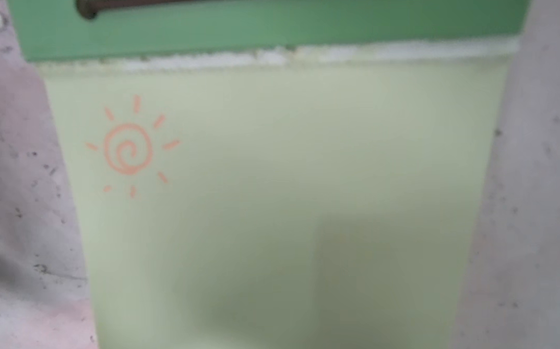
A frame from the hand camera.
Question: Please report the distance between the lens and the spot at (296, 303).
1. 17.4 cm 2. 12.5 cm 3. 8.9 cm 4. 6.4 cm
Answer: 3

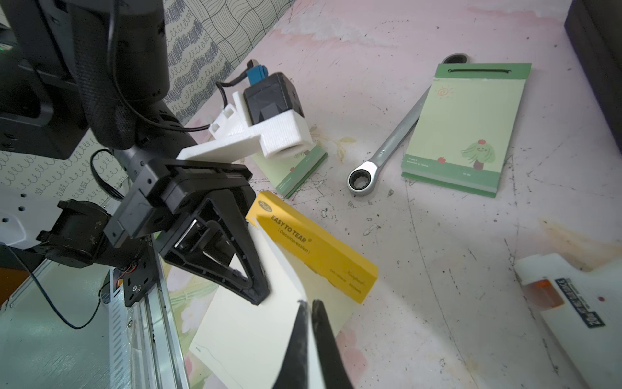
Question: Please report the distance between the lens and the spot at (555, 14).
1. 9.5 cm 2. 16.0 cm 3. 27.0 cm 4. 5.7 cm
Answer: 3

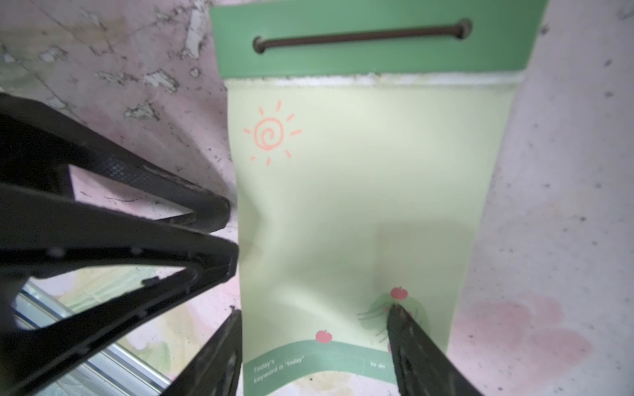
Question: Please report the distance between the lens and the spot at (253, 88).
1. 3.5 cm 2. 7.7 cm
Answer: 2

